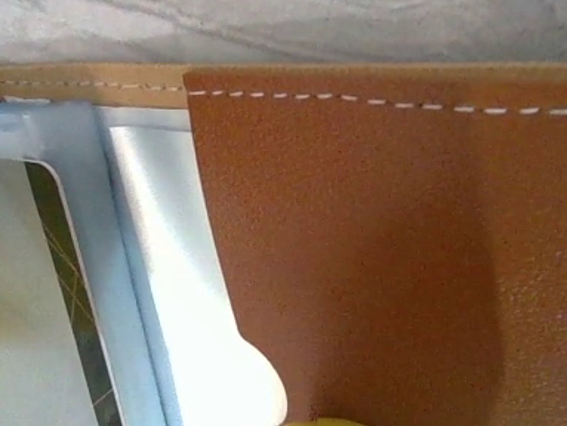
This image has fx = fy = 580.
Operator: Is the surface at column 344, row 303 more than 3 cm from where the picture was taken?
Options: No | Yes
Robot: Yes
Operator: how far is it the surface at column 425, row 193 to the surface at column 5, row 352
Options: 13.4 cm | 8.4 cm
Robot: 8.4 cm
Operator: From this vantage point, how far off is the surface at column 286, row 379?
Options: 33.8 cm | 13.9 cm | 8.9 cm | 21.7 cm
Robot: 8.9 cm
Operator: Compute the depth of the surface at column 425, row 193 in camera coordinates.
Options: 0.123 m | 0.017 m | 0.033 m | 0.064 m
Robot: 0.064 m
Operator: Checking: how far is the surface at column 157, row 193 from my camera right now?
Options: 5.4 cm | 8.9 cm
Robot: 8.9 cm
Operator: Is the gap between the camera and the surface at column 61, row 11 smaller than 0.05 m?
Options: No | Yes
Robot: No
